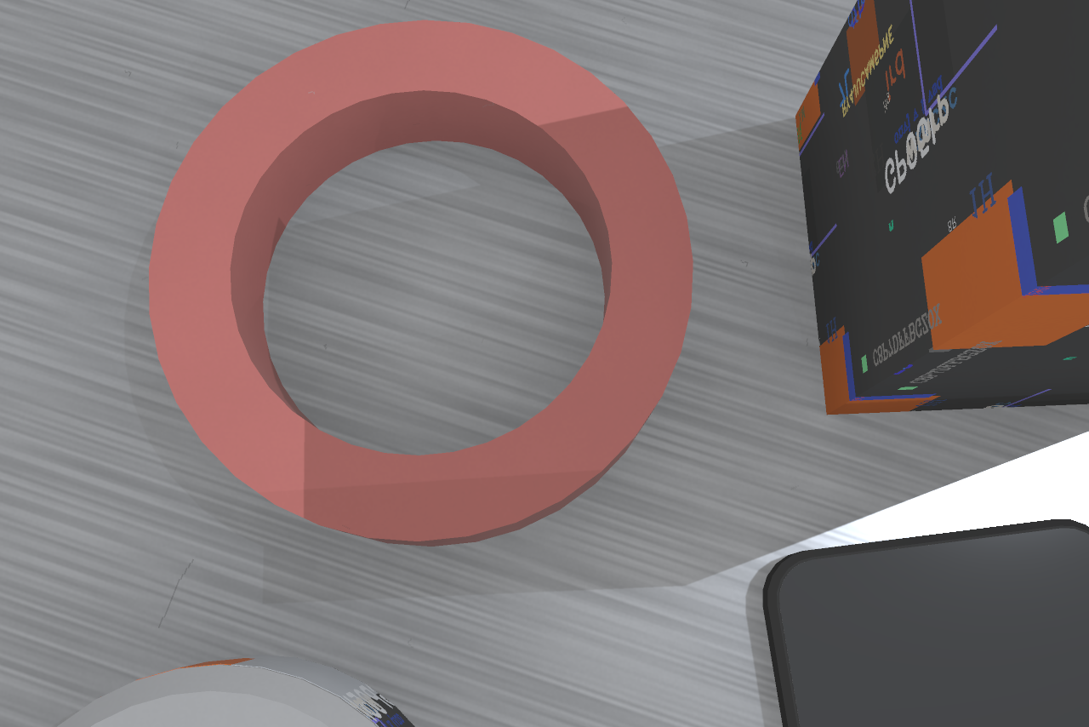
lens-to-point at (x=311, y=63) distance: 0.209 meters
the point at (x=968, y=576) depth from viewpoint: 0.202 meters
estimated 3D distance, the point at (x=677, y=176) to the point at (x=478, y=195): 0.046 meters
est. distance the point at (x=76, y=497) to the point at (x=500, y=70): 0.127 meters
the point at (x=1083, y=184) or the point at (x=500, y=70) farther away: the point at (x=500, y=70)
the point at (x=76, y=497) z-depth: 0.213 meters
